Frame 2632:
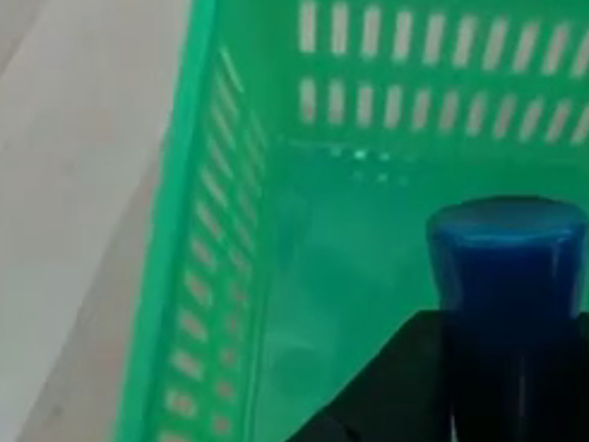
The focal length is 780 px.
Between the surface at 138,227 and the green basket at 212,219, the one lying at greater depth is the surface at 138,227.
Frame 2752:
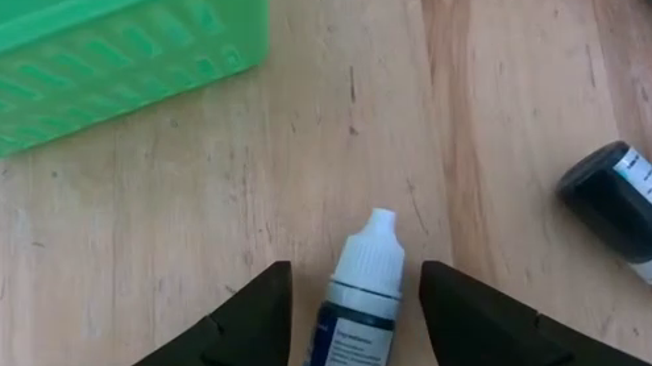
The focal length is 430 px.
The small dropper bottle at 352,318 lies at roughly 9.8 centimeters from the camera.
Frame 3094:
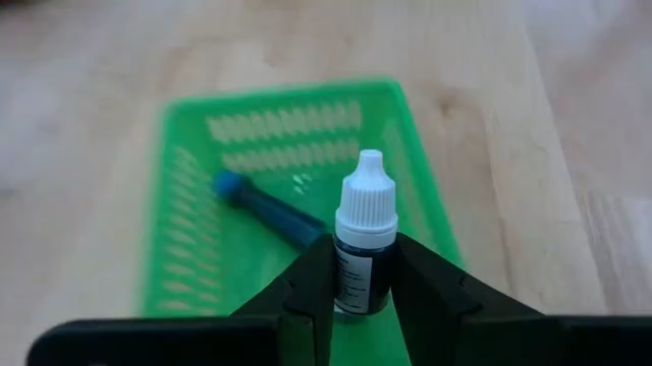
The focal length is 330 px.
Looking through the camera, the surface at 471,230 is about 18.2 centimeters away.
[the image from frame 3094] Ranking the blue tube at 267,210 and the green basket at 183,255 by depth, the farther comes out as the blue tube.
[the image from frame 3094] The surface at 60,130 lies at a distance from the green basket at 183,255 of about 15.6 centimeters.
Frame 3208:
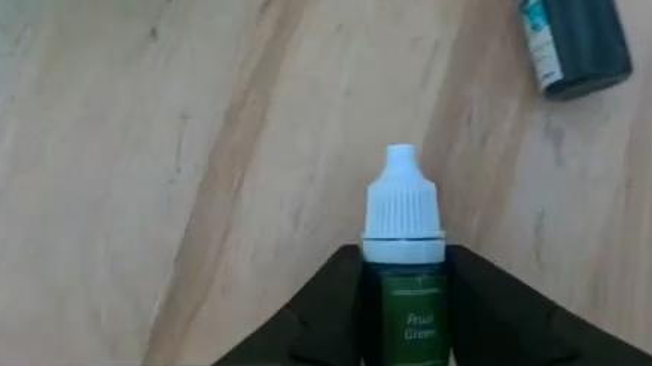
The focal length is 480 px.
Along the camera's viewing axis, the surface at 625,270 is 10.5 centimeters out.
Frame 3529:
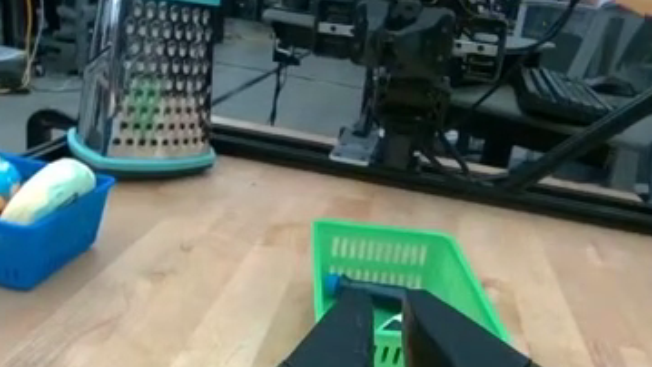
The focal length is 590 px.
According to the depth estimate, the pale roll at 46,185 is 42.1 centimeters from the camera.
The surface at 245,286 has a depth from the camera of 46.3 centimeters.
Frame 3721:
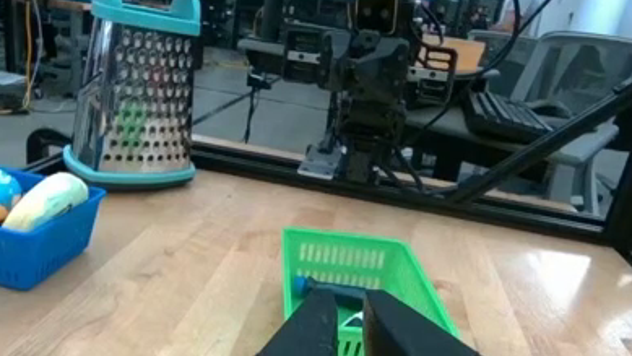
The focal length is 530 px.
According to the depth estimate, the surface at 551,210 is 77.4 centimeters from the camera.
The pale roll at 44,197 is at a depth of 41.7 centimeters.
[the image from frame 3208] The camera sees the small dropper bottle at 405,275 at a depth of 9.1 centimeters.
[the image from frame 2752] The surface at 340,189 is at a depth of 11.6 centimeters.
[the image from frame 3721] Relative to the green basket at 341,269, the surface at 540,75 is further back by 113.1 centimeters.
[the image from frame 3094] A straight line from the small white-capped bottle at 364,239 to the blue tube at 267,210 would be 9.8 centimeters long.
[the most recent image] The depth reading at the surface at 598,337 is 47.7 centimeters.
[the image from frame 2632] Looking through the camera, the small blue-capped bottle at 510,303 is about 8.6 centimeters away.
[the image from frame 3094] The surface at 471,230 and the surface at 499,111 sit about 9.3 centimeters from each other.
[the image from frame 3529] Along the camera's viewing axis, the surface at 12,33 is 412.7 centimeters out.
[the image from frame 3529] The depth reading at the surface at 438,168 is 74.5 centimeters.
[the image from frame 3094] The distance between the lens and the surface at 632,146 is 20.8 centimeters.
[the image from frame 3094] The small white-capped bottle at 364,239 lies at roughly 8.5 centimeters from the camera.
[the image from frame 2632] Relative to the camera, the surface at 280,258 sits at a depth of 19.3 centimeters.
